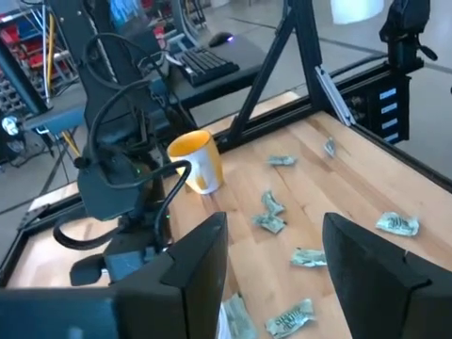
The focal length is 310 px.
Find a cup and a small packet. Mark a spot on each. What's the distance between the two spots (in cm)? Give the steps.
Cup: at (206, 183), depth ≈ 56.7 cm
Small packet: at (393, 224), depth ≈ 40.1 cm
Offset across the image ≈ 27.3 cm
Depth offset = 56.7 − 40.1 = 16.6 cm
Total distance = √(offset across the image² + depth offset²) = √(27.3² + 16.6²) = 32.0 cm
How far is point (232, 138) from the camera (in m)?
0.698
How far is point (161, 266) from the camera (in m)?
0.067
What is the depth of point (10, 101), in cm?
333.3
